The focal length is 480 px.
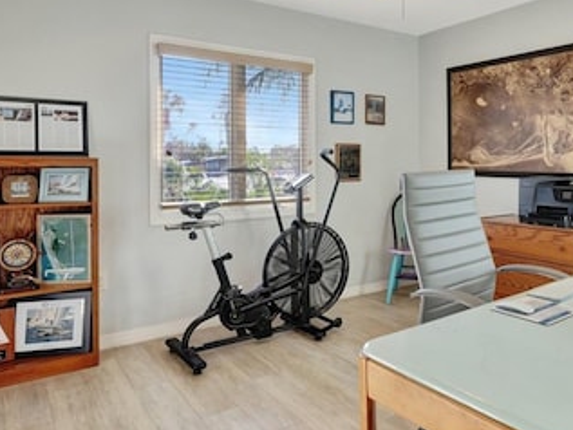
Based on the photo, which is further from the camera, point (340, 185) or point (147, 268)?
point (340, 185)

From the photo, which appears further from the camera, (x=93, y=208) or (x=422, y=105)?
(x=422, y=105)

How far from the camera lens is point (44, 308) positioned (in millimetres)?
3068

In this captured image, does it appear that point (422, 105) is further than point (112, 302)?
Yes

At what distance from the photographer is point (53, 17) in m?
3.10

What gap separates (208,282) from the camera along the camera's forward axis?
3700 mm

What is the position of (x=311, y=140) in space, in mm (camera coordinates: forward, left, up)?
(3982, -235, 633)

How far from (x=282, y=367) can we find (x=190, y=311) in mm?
969

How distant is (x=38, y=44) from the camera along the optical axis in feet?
10.1

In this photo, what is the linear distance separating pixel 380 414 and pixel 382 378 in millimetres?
1413

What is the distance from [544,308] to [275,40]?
9.99 ft

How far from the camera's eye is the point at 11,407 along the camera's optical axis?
8.93 ft

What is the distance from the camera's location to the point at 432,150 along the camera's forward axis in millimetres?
4504

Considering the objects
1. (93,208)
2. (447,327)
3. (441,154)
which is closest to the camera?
(447,327)

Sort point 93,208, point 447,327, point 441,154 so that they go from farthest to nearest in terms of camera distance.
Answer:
point 441,154 → point 93,208 → point 447,327

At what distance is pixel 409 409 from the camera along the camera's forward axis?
1023mm

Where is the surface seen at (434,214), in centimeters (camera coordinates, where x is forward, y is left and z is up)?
(205, -66, 1)

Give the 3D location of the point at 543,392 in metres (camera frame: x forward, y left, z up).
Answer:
(0.88, -0.49, -0.33)

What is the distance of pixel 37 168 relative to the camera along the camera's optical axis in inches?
122

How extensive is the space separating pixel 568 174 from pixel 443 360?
9.56 feet

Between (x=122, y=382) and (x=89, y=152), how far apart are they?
4.53ft

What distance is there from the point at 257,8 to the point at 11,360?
2.77 m

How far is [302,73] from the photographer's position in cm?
392
